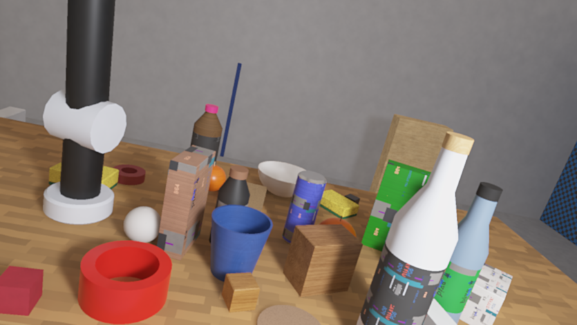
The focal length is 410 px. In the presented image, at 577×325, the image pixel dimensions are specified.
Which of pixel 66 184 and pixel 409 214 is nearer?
pixel 409 214

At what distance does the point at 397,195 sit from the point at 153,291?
47.5 centimetres

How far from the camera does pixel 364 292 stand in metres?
0.663

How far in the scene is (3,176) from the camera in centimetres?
73.9

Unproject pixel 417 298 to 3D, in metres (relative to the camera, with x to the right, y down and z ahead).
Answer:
(0.151, 0.160, 0.478)

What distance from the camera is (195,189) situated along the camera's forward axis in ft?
1.972

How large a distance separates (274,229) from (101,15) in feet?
1.528

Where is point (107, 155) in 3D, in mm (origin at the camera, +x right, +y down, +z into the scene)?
(-417, -16, 938)

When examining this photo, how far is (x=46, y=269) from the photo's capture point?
0.539 meters

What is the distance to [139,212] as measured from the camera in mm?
625

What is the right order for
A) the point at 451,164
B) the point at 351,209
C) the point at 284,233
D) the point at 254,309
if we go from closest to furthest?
1. the point at 451,164
2. the point at 254,309
3. the point at 284,233
4. the point at 351,209

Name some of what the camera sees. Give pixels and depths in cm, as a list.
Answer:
- cup [234, 244]: 57.0 cm
- bottle [418, 244]: 46.0 cm
- ball [142, 224]: 61.7 cm

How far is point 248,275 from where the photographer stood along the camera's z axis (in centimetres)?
56.8

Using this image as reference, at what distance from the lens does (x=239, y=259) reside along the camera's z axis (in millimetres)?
582

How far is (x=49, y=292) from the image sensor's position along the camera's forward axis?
50.1 cm

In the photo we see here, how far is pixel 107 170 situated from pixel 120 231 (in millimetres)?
173

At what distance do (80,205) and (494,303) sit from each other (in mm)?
658

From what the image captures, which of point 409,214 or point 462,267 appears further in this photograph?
point 462,267
